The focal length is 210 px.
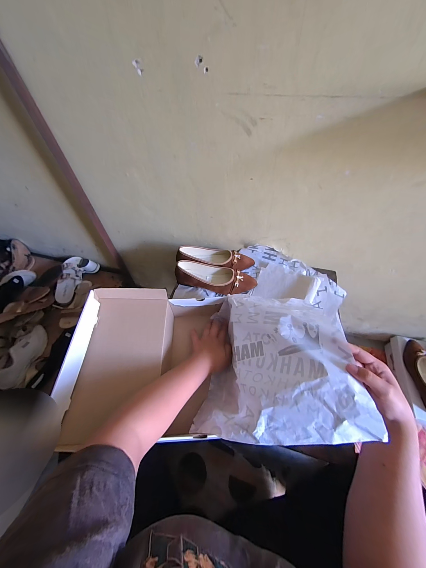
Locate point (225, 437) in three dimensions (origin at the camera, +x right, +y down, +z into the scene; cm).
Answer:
(2.0, 25.4, 34.6)

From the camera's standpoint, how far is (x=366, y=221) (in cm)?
52.1

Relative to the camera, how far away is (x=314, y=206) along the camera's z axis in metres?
0.533

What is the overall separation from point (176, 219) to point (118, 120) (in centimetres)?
28.1

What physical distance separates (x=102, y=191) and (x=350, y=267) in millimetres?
822

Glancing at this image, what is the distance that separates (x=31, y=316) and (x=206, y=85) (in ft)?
3.161

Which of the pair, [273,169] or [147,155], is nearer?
[273,169]

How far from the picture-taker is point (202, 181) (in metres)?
0.560

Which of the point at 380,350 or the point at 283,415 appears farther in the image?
the point at 380,350

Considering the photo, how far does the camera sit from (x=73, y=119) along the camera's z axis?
52.8cm

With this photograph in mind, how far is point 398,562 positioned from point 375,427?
0.145m

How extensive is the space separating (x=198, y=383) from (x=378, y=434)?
279 mm

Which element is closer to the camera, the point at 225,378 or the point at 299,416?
the point at 299,416

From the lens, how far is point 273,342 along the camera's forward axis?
400 millimetres

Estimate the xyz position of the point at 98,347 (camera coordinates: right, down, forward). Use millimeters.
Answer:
(-235, 130, 427)

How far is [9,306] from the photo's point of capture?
807 mm

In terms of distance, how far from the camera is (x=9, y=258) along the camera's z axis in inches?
42.07

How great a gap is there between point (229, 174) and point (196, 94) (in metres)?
0.168

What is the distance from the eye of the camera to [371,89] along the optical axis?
1.128 ft

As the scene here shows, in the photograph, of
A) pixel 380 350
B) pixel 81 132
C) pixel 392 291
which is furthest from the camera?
pixel 380 350

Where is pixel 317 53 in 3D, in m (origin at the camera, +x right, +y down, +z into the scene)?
(0.167, -0.371, 0.335)

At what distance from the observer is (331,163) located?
0.445 m

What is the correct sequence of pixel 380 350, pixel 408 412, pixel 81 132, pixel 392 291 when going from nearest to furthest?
pixel 408 412 < pixel 81 132 < pixel 392 291 < pixel 380 350
